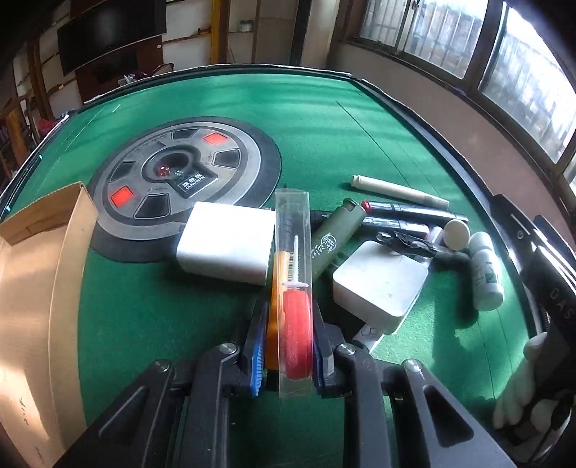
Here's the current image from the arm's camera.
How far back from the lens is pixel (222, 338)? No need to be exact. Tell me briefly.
Somewhere near 5 inches.
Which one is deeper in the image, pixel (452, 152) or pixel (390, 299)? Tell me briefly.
Pixel (452, 152).
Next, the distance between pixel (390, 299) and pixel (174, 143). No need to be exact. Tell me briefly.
The distance is about 11 inches.
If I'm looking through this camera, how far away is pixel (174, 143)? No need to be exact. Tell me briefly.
Somewhere near 9 inches.
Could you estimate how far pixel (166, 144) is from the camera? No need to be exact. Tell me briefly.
Close to 9 inches.
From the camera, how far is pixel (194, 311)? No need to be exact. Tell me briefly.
5 inches.
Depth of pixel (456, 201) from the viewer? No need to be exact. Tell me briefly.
It's about 9 inches away.
